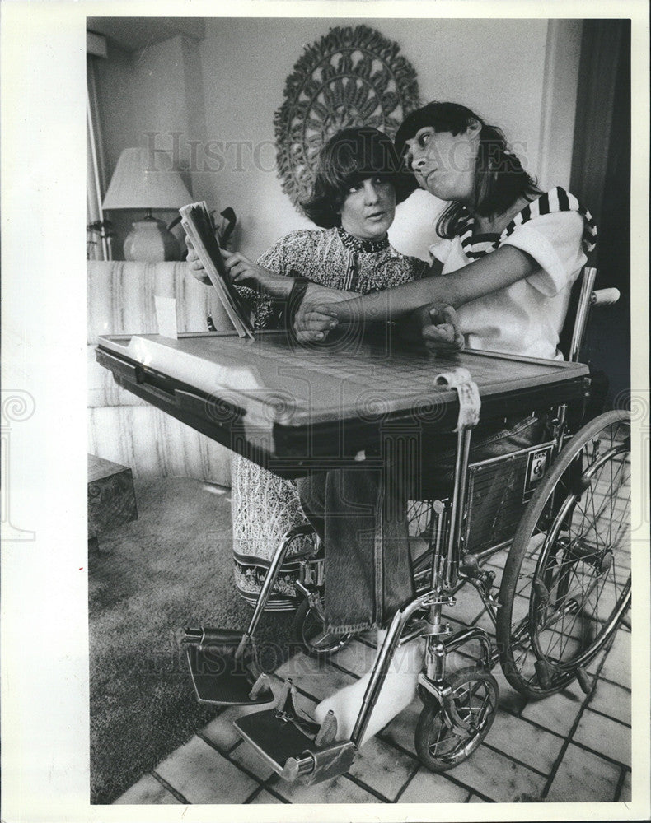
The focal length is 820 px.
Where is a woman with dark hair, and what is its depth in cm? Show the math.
Location: (493, 309)
Endpoints: (344, 734), (503, 137)
Size in pixels = √((503 − 344)² + (734 − 137)²) = 618 px
Actual size ≈ 117.5 cm
Distance from the camera = focal length × actual size / size in pixels = 820 × 117.5 / 618 = 155.9 cm
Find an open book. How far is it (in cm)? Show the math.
Location: (213, 262)
Endpoints: (189, 203), (250, 337)
Size in pixels = √((250 − 189)² + (337 − 203)²) = 147 px
Actual size ≈ 28.3 cm
Distance from the camera = focal length × actual size / size in pixels = 820 × 28.3 / 147 = 157.9 cm
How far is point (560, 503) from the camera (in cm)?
158.7
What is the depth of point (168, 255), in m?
1.655
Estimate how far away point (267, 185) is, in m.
1.556
